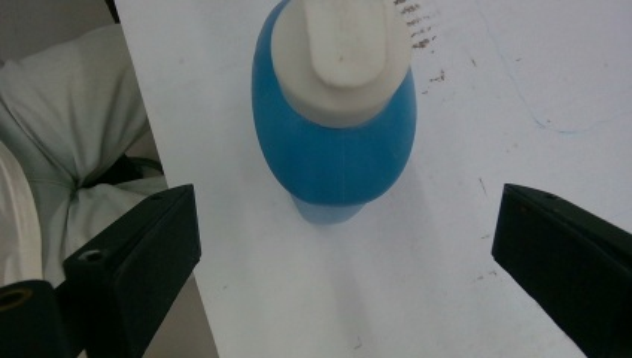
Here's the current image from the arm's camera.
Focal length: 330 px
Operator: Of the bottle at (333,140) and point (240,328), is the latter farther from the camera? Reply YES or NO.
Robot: YES.
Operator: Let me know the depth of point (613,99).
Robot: It's about 27.2 centimeters away.
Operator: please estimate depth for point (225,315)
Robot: Close to 24.4 centimeters.
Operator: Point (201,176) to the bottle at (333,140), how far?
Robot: 20.0 centimeters
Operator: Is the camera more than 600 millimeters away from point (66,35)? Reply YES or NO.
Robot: YES.
